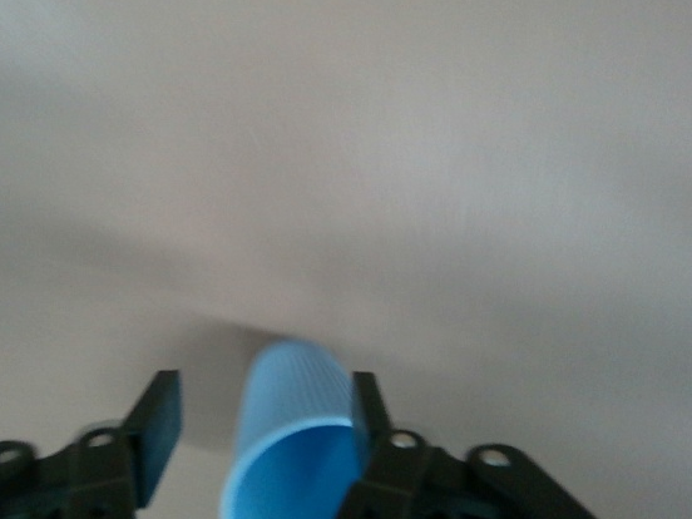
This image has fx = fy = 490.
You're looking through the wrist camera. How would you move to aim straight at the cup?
Left: 0.4 centimeters and down: 5.7 centimeters.

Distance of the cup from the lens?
22.2 centimeters.

